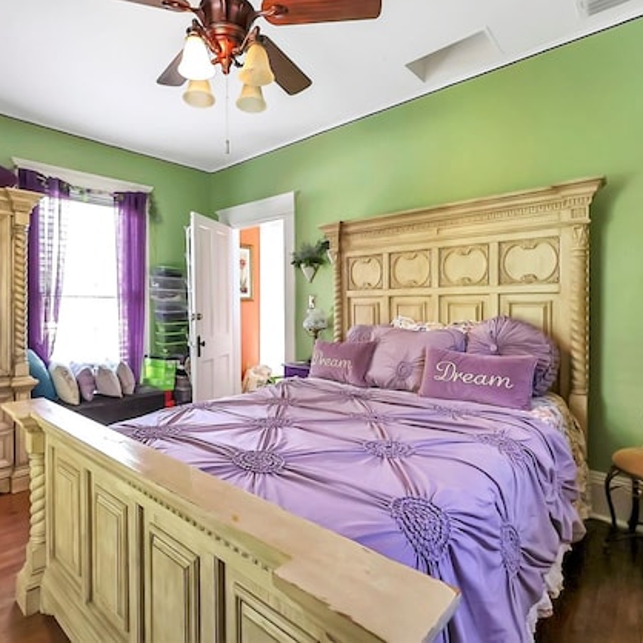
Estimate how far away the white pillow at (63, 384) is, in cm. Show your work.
Edge pixels: (58, 363), (71, 405)
Actual size ≈ 33.0 cm
Apparent size = √((71 − 58)² + (405 − 363)²) = 44 px
Focal length ≈ 430 px
Depth = focal length × actual size / apparent size = 430 × 33.0 / 44 = 322.5 cm
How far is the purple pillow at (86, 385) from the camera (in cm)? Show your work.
Edge pixels: (82, 366), (91, 401)
Actual size ≈ 27.9 cm
Apparent size = √((91 − 82)² + (401 − 366)²) = 36 px
Depth = focal length × actual size / apparent size = 430 × 27.9 / 36 = 333.2 cm
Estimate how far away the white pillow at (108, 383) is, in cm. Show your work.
Edge pixels: (105, 365), (105, 396)
Actual size ≈ 24.8 cm
Apparent size = 396 − 365 = 31 px
Depth = focal length × actual size / apparent size = 430 × 24.8 / 31 = 344.0 cm
